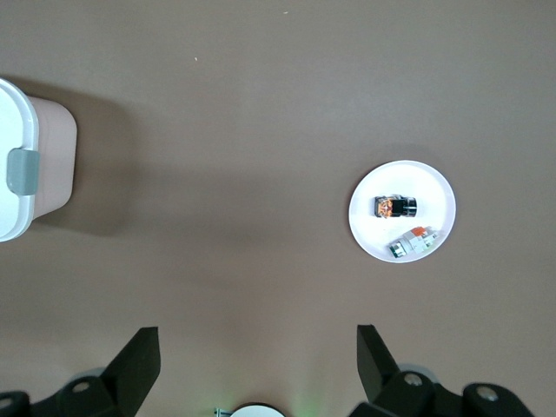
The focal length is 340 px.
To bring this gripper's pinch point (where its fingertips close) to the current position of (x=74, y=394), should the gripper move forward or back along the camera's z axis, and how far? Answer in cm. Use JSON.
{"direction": "back", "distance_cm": 6.4}

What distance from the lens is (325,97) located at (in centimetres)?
57.3

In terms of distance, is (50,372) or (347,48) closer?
(347,48)

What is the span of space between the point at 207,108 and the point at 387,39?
1.057ft

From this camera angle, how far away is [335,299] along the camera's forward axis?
0.65 m

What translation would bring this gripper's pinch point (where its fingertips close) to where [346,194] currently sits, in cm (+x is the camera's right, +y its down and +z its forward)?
(13.0, -8.8, 44.2)

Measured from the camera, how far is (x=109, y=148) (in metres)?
0.61

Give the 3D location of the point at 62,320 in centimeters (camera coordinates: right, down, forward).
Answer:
(-45.2, 23.0, 69.4)

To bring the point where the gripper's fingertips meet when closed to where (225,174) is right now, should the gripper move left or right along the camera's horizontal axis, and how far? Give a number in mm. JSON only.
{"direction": "left", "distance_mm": 88}

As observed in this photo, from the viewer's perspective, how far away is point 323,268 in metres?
0.64

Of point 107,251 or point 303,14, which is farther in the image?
point 107,251

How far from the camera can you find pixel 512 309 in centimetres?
63.2

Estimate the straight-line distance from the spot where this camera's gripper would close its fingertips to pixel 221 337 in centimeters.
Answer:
56.5

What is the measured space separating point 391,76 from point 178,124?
1.233 ft

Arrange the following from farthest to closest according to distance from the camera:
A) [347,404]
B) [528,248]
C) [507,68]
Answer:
[347,404], [528,248], [507,68]

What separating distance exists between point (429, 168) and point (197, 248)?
44.4 centimetres

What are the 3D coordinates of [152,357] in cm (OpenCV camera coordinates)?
(-5.4, 6.3, 14.3)

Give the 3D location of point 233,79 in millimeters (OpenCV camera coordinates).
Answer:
(-80, -224, 575)

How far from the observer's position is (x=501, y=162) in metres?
0.58

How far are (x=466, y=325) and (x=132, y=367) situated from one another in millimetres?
688

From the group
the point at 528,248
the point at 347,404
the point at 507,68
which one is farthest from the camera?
the point at 347,404

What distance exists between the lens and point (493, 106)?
55.9 cm

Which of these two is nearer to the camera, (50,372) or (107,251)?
(107,251)

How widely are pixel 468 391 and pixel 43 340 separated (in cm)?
85.6

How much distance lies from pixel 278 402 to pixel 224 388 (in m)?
0.12

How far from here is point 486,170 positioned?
582 mm

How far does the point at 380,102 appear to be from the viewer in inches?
22.41
